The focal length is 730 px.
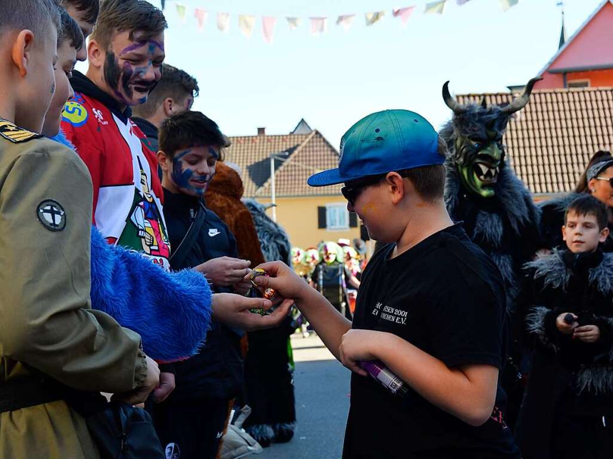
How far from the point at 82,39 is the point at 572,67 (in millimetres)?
34575

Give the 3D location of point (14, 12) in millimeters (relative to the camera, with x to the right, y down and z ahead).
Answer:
(-678, -503, 1702)

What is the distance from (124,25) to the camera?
305cm

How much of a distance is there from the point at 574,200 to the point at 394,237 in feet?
9.30

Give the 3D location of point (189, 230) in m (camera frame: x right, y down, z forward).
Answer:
(-0.56, 0.00, 3.49)

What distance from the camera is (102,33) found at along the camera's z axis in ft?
10.1

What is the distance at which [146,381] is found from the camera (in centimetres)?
176

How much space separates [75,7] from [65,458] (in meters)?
1.85

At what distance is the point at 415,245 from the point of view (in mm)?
2297

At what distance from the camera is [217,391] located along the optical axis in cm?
331

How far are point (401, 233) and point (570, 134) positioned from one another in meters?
28.3

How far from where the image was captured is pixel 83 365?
1.56 metres

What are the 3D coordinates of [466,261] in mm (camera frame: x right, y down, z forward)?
(472, 94, 2166)

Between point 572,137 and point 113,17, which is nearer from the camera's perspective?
point 113,17

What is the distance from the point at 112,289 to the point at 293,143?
4945cm

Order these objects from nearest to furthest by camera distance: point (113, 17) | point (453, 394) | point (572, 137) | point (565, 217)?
point (453, 394)
point (113, 17)
point (565, 217)
point (572, 137)

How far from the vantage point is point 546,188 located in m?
27.3

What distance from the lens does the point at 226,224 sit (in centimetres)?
432

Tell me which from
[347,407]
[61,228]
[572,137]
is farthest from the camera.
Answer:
[572,137]

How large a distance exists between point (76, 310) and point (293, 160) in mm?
46934

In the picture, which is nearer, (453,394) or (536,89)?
(453,394)

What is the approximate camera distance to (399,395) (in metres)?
2.13

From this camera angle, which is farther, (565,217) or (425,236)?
(565,217)
